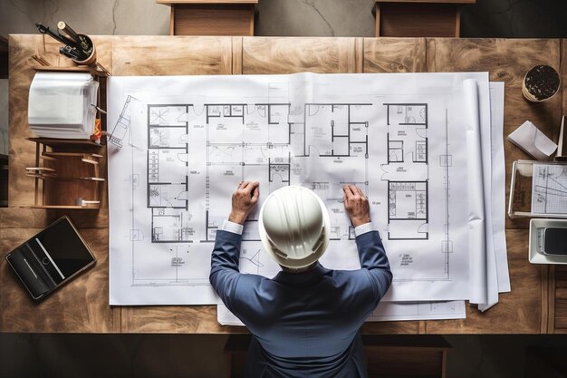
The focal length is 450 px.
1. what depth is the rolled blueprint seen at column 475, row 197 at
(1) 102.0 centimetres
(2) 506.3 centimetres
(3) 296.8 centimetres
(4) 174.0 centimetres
(4)
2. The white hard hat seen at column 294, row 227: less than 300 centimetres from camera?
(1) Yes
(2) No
(1)
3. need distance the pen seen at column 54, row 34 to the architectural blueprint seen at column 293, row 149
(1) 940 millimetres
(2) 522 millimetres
(1)
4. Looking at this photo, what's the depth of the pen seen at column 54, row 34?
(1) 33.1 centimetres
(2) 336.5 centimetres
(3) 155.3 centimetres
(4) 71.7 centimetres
(3)
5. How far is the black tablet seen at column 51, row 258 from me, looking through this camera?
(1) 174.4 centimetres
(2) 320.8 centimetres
(1)
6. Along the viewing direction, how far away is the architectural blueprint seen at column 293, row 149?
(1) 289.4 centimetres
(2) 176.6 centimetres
(2)
